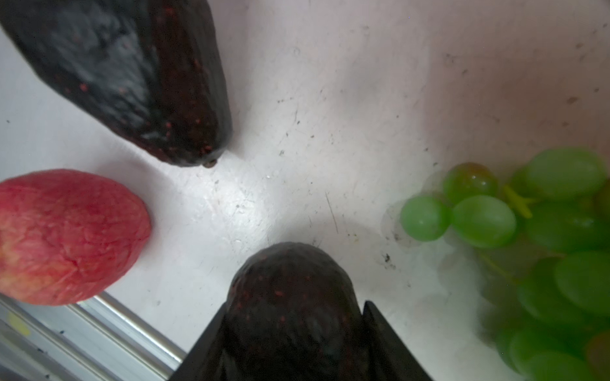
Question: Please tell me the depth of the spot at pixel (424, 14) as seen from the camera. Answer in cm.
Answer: 9.7

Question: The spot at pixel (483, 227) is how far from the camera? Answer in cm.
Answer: 8.1

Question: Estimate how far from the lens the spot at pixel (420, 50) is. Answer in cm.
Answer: 9.9

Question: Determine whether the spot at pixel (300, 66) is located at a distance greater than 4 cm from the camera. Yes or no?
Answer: yes

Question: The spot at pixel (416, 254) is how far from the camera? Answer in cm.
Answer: 11.4

